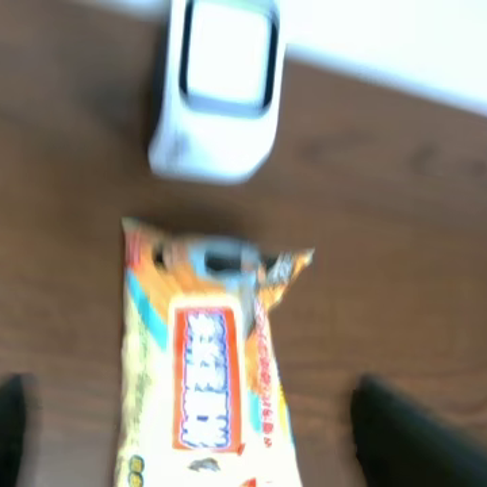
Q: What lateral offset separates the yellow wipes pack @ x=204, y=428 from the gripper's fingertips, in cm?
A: 1.3 centimetres to the right
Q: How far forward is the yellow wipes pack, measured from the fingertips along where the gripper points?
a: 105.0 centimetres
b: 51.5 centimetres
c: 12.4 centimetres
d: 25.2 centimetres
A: c
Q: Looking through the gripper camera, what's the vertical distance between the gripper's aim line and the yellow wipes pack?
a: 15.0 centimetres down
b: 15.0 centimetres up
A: a
